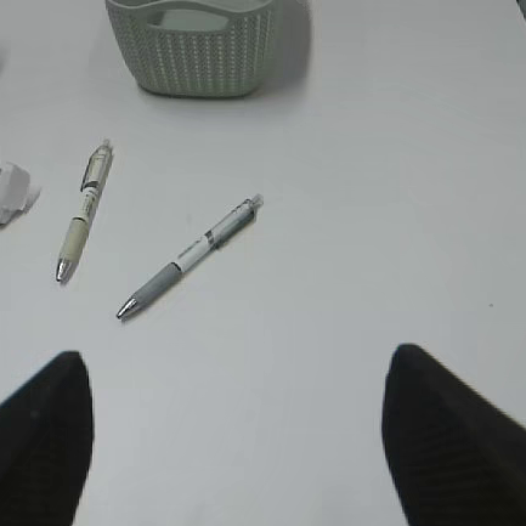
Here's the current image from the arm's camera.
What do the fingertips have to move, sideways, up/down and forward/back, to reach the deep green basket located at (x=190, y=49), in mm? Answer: 33 millimetres left, 35 millimetres up and 414 millimetres forward.
